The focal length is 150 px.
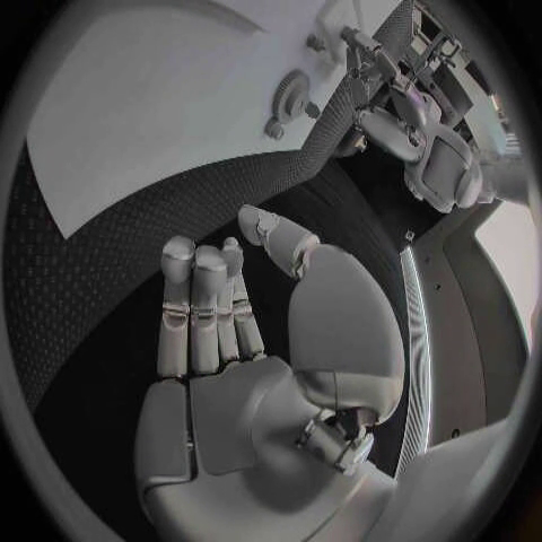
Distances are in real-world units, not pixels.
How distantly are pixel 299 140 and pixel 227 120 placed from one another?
213mm

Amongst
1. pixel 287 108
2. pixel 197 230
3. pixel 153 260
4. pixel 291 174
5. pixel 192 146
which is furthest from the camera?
pixel 291 174

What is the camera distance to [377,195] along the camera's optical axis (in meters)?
1.862

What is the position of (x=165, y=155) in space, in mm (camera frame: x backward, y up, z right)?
(-93, 74, -82)

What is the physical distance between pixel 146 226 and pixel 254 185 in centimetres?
20.5

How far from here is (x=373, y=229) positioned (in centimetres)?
183.3

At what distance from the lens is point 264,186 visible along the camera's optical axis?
0.323 m

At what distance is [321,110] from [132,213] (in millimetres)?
337

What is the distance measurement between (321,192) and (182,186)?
1.995 metres

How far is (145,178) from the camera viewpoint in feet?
0.299

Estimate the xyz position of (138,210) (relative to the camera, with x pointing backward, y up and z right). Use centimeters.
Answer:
(-10.7, 4.4, -11.8)

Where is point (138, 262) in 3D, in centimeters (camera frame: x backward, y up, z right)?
(-14.7, 0.8, -15.7)

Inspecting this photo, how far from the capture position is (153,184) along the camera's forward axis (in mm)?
104

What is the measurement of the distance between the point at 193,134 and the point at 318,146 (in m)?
0.425

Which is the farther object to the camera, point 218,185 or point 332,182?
point 332,182

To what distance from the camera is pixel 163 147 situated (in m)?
0.087

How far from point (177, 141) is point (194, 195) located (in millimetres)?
72

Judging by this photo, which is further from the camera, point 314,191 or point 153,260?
point 314,191

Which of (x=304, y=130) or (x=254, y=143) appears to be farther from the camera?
(x=304, y=130)

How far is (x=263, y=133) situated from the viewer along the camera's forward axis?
0.570 ft

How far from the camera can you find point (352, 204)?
6.234 feet

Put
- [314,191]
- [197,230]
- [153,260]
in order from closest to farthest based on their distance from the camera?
[153,260] < [197,230] < [314,191]

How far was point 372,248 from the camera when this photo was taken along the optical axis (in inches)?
66.25
